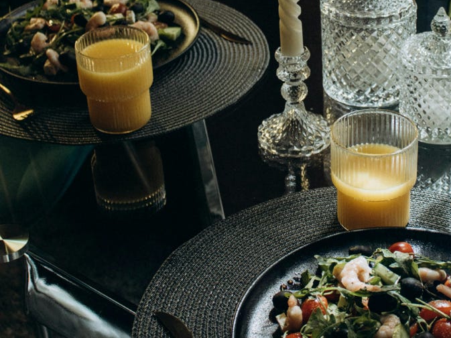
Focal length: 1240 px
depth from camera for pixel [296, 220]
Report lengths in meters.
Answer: 1.127 meters
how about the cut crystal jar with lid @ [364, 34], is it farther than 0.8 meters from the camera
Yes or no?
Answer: yes
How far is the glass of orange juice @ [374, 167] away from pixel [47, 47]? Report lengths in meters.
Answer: 0.447 meters
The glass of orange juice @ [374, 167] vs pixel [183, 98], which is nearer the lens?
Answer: the glass of orange juice @ [374, 167]
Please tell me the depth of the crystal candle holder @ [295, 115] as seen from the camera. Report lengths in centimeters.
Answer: 126.5 centimeters
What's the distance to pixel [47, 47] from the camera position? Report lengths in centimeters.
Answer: 135.5 centimeters
